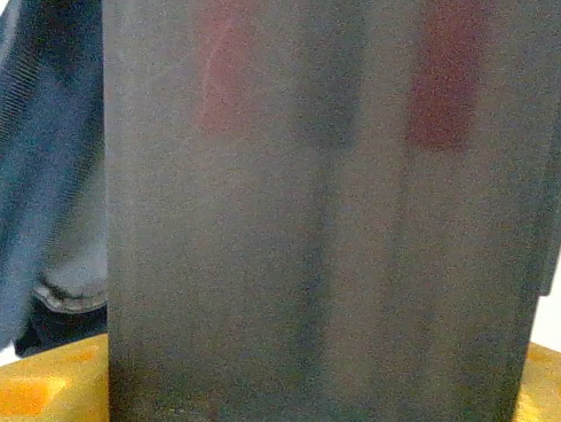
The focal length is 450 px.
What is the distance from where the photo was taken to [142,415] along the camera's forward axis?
3.08 inches

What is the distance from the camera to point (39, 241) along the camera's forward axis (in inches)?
8.90

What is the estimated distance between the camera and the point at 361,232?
0.067 m

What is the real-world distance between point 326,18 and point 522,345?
0.184 feet

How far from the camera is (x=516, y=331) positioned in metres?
0.067

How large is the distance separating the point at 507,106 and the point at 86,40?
19.7 centimetres

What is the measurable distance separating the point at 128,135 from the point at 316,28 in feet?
0.105

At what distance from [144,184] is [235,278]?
0.80 inches

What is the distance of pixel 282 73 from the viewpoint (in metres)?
0.064

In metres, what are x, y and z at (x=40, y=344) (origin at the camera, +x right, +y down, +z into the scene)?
(-0.163, 0.090, 0.312)

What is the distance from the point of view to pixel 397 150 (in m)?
0.064

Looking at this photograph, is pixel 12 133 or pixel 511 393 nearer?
pixel 511 393

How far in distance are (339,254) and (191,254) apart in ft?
0.076

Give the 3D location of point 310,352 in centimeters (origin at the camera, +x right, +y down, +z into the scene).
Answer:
(0.5, 2.2, 7.2)

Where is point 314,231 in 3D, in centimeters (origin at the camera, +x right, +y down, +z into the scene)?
(0.5, 0.3, 6.8)

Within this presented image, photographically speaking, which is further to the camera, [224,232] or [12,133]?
[12,133]

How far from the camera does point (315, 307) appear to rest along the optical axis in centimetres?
7.1

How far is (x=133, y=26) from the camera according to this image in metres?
0.065

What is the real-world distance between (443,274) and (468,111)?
2.4cm

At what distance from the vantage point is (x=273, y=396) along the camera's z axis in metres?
0.075
